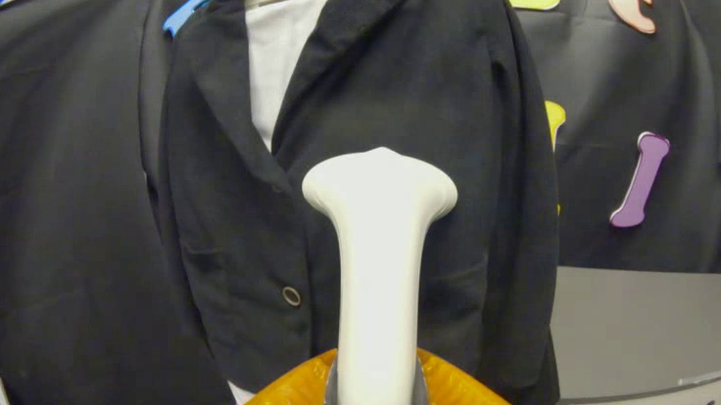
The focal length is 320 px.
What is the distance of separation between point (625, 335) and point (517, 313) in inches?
6.42

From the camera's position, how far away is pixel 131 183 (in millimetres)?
763

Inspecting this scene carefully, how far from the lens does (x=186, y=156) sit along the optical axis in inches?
12.09

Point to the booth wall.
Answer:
(38, 213)

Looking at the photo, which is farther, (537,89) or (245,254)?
(245,254)

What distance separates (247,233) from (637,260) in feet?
3.110

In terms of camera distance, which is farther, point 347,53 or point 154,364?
point 154,364

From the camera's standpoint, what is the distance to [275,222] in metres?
0.282

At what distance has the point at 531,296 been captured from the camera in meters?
0.244

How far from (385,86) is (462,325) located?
0.249 m

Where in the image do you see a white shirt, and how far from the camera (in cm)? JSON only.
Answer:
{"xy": [277, 57], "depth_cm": 27.2}

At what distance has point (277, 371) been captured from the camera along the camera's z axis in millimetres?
311

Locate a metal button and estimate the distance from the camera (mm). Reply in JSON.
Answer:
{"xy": [290, 295], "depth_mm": 290}

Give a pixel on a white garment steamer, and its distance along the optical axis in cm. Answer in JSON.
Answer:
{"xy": [377, 299], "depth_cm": 12.4}

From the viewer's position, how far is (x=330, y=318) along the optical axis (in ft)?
0.958

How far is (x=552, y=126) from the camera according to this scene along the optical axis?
1.914 ft

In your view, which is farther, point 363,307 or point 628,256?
point 628,256

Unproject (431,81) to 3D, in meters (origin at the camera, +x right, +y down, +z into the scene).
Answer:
(0.056, -0.116, 0.238)

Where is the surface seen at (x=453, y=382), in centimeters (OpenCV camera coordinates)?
(3.4, 7.7, 9.6)

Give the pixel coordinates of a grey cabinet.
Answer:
(654, 340)

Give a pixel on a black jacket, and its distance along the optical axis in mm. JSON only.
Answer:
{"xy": [375, 105], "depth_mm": 249}

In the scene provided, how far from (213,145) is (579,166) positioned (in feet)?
2.366

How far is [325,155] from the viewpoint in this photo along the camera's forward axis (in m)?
0.264
